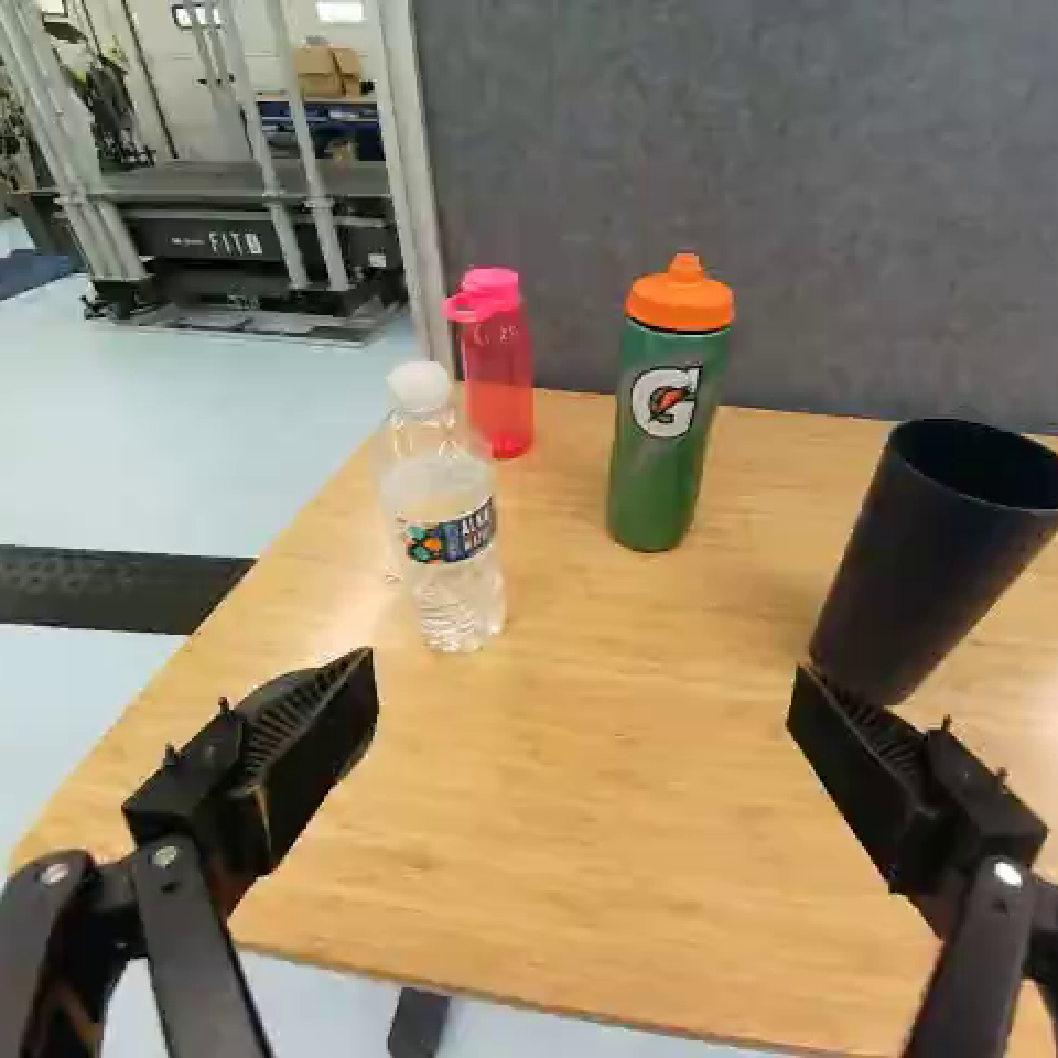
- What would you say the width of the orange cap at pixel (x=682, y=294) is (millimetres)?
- Around 65 mm
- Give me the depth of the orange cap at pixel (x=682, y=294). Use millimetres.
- Around 323 mm
